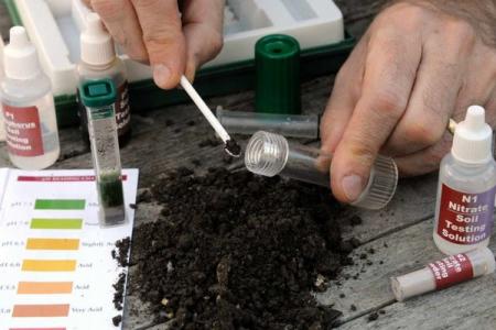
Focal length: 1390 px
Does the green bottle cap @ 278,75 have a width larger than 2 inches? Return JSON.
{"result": false}
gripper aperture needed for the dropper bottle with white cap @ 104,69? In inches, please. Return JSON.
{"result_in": 1}
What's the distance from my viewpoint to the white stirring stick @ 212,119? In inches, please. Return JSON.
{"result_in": 30}
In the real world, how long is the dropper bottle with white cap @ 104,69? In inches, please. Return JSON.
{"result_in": 3}
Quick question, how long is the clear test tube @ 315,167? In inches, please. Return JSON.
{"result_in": 3}
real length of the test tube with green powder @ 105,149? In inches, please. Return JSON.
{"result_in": 3}
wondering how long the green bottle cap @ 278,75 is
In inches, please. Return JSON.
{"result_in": 2}
